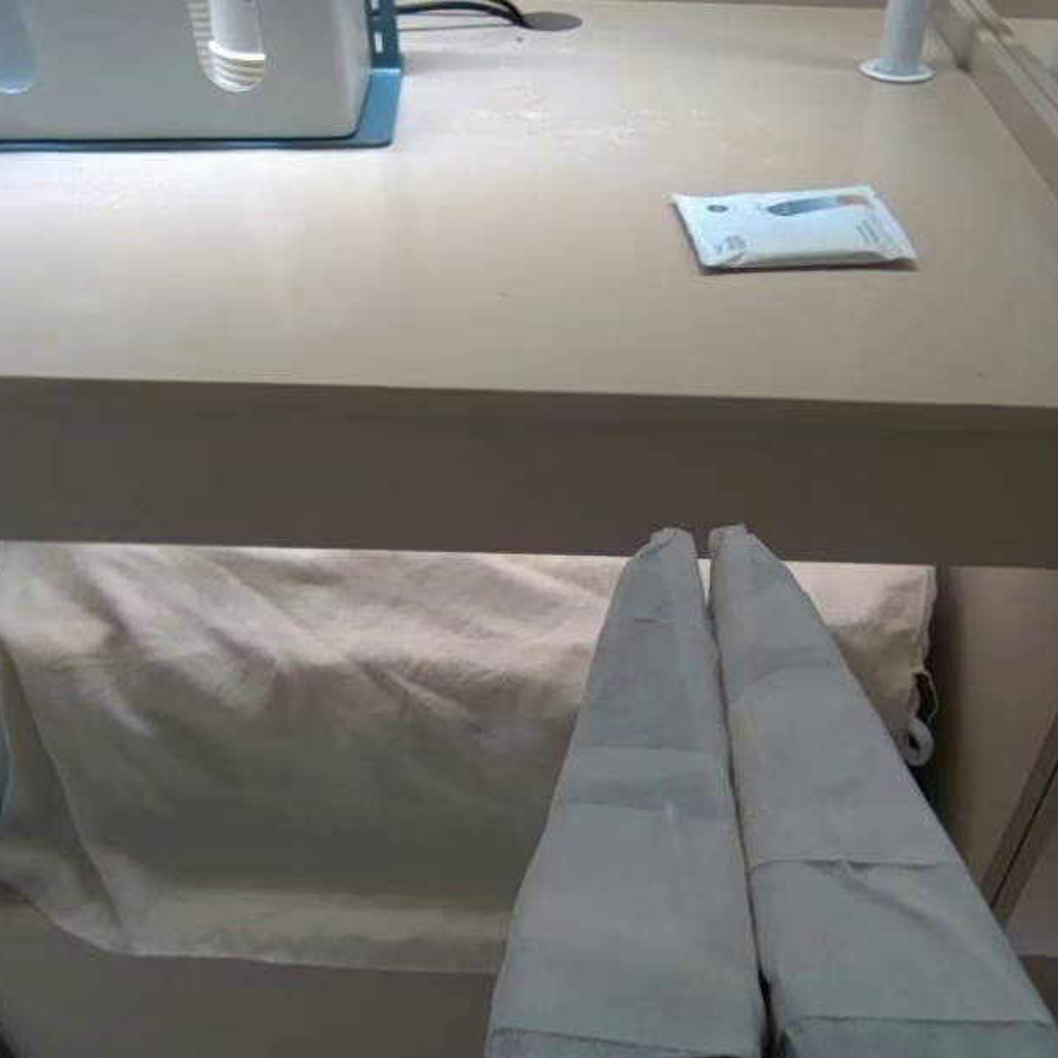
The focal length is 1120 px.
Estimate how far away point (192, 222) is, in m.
0.651
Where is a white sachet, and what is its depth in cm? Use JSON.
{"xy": [823, 225], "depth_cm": 65.4}
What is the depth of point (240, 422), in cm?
53.5
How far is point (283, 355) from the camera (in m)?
0.539
